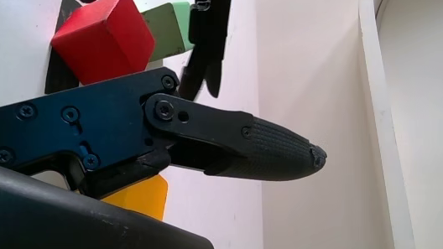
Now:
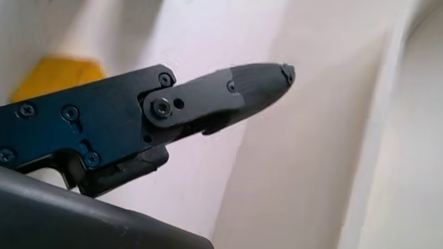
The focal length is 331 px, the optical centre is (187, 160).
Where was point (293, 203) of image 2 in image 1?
[331, 217]
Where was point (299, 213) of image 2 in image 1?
[341, 225]
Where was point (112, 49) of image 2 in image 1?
hidden
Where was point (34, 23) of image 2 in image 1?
hidden
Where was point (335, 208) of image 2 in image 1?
[375, 208]
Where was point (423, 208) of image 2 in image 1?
out of view
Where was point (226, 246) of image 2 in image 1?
out of view
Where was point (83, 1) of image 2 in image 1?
hidden
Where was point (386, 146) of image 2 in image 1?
[398, 132]
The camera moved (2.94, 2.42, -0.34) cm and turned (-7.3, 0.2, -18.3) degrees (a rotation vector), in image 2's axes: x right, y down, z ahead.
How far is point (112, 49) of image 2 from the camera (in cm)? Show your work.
Match in image 1: hidden, so can't triangulate
Depth by eye: about 30.9 cm
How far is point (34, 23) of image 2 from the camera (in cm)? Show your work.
Match in image 1: hidden, so can't triangulate
Depth by eye: about 22.9 cm
